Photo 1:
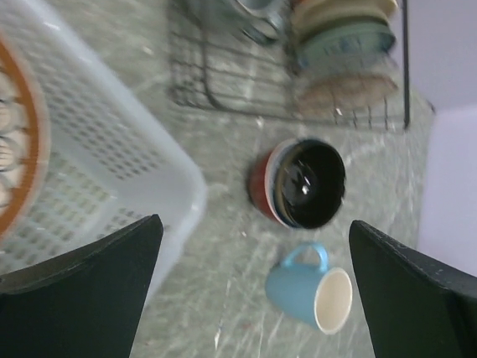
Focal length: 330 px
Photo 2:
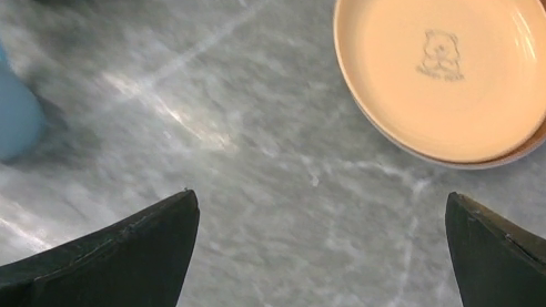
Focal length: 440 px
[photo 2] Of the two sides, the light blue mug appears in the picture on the left.
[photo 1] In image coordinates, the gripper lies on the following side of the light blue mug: left.
